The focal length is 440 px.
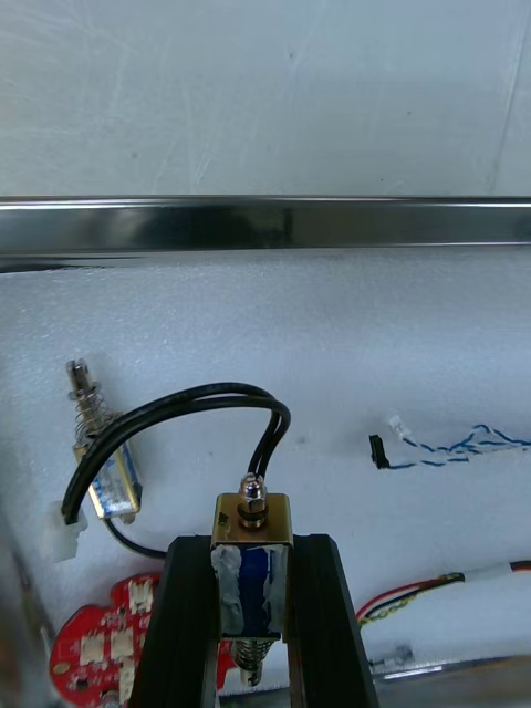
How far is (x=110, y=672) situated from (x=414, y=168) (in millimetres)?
221

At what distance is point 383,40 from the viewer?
11.7 cm

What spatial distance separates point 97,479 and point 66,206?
0.269 feet

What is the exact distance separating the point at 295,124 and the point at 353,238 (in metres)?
0.042

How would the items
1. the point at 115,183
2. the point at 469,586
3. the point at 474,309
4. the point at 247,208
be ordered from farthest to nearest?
the point at 469,586
the point at 474,309
the point at 115,183
the point at 247,208

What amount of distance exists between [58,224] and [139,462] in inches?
3.56

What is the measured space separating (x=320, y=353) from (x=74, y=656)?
152 mm

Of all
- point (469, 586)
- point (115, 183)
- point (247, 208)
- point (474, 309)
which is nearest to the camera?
point (247, 208)

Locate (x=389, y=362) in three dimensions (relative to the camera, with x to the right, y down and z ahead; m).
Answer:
(0.047, 0.007, 0.153)

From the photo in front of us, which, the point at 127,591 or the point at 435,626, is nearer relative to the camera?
the point at 127,591

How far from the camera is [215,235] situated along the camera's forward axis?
9.9cm

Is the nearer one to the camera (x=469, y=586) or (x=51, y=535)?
(x=51, y=535)

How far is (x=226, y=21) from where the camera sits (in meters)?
0.109

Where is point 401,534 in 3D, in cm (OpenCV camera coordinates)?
(6.4, 8.4, 18.8)

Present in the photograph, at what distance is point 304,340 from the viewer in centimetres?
14.4

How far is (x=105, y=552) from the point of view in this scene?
0.167 meters

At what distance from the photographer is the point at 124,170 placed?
11.9cm

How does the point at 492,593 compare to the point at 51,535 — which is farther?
the point at 492,593

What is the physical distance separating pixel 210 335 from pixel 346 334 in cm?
4.5

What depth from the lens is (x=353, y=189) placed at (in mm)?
131

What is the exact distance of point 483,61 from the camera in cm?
12.3

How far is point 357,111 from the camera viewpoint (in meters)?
0.123

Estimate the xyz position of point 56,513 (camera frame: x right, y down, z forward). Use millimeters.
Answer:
(-71, 61, 154)
